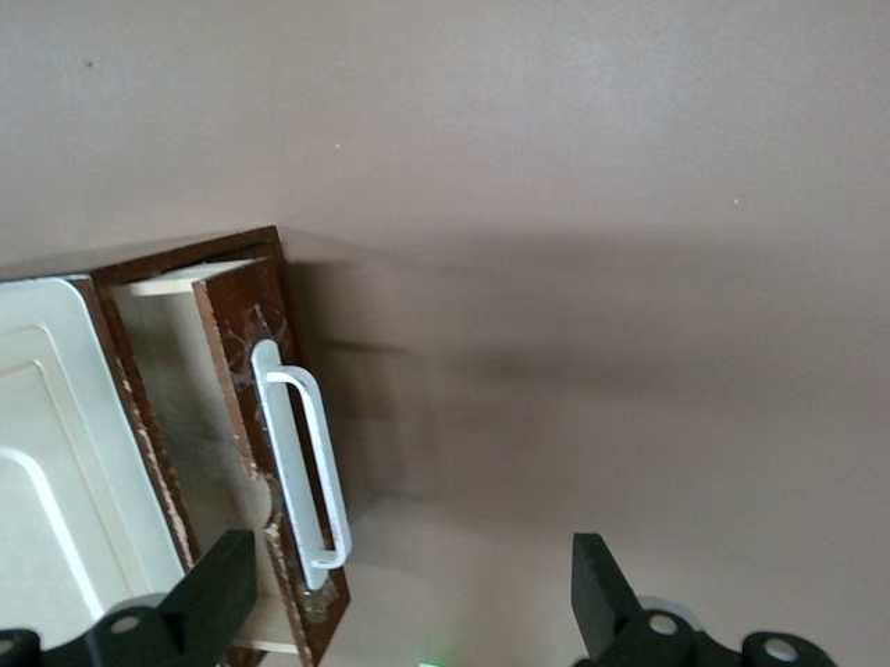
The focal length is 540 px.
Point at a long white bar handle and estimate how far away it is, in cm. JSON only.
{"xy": [299, 460], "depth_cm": 41.1}
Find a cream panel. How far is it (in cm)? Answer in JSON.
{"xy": [49, 445], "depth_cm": 31.4}
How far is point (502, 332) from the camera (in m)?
0.489
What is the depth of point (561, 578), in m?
0.576
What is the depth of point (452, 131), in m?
0.435
